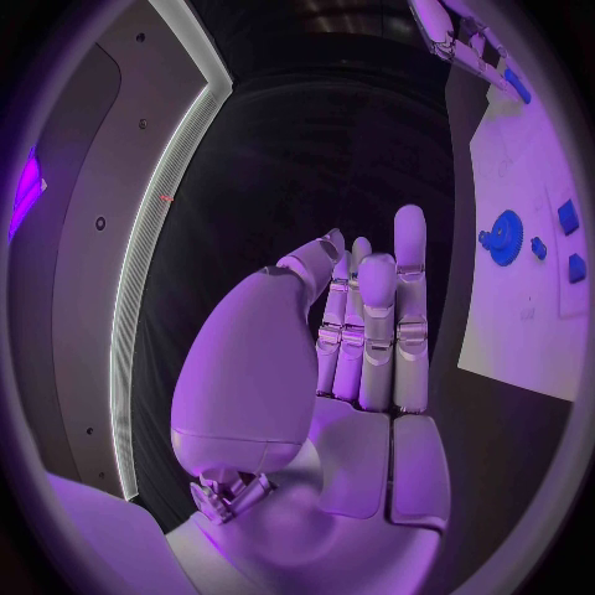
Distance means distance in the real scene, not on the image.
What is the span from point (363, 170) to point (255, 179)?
1.717 ft

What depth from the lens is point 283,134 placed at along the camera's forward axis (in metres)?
0.75

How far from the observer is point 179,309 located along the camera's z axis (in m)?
0.85

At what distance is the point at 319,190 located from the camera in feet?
2.04

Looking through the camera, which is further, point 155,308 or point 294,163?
point 155,308

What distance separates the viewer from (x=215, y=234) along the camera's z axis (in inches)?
31.98

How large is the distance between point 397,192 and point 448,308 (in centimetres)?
41.2

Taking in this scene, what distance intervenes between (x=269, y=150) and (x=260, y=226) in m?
0.38

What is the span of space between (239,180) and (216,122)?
2.993 feet

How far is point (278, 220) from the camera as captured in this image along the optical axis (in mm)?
676

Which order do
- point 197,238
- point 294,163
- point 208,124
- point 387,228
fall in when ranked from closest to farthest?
point 387,228, point 294,163, point 197,238, point 208,124

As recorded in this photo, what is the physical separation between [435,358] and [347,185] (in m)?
0.56

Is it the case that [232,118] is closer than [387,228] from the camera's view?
No

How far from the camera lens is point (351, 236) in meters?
0.55

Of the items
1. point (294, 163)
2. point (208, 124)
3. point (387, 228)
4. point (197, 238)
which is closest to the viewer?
point (387, 228)

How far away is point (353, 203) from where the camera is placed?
0.56 meters

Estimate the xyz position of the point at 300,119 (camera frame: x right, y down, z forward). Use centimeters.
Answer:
(0.6, -78.2, 72.1)

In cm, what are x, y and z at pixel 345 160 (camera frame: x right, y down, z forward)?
(19.1, -46.2, 59.8)

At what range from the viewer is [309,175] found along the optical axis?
65.0 centimetres

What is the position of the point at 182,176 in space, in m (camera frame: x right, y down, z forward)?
(-1.011, -0.847, 1.104)

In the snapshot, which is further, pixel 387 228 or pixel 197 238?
pixel 197 238

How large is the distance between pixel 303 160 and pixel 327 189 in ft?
0.64

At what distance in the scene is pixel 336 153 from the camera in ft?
2.03
